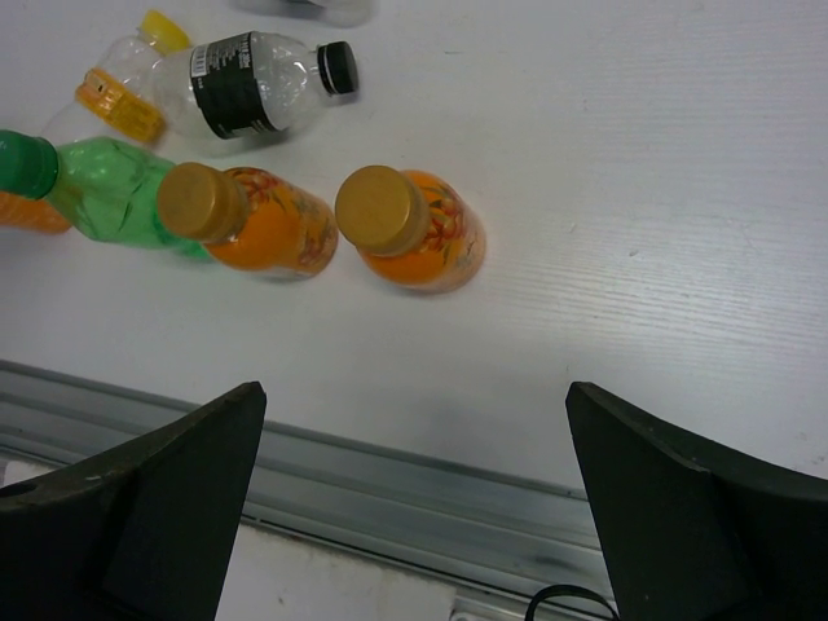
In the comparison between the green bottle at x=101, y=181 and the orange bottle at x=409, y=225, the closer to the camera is the orange bottle.
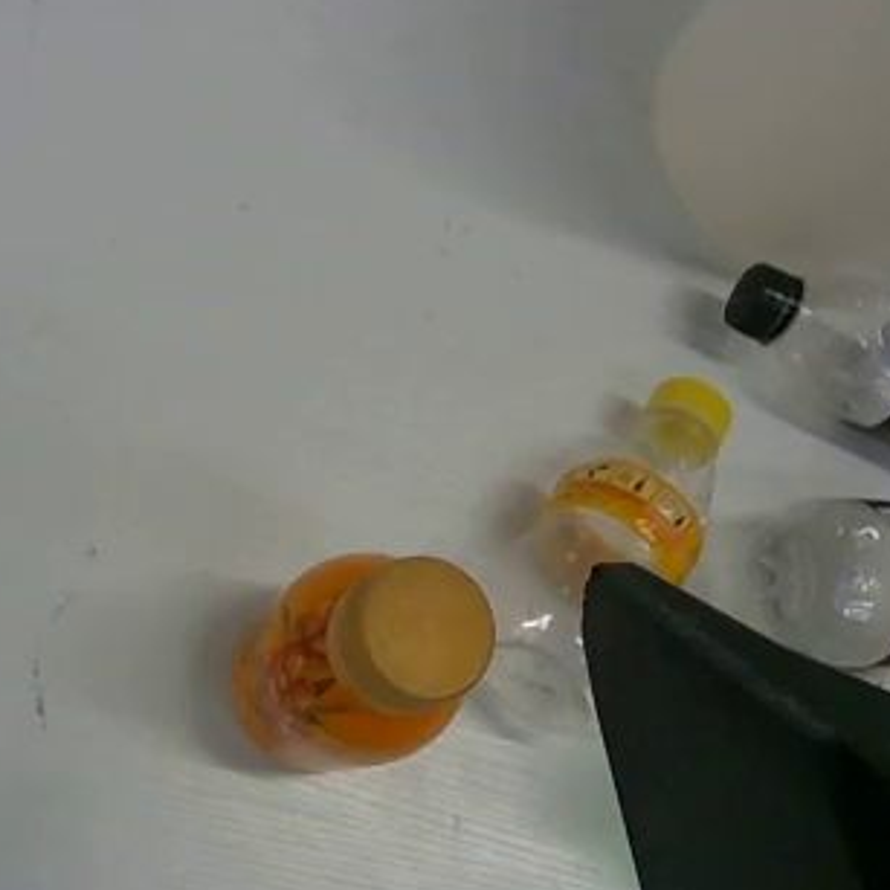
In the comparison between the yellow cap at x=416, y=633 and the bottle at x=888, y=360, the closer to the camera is the yellow cap.
